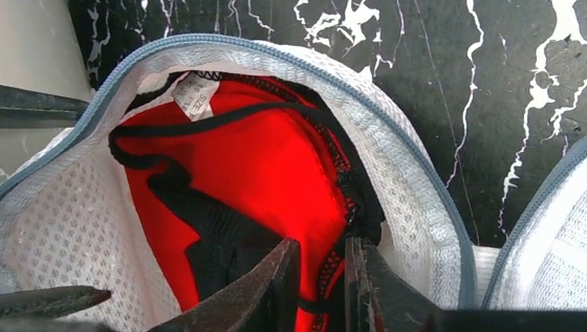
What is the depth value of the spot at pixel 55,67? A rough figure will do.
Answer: 27 cm
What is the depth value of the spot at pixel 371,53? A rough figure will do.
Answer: 23 cm
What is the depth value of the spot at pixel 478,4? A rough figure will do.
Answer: 20 cm
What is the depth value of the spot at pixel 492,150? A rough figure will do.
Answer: 20 cm
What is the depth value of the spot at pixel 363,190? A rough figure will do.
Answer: 16 cm
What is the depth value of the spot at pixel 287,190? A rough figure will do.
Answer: 18 cm
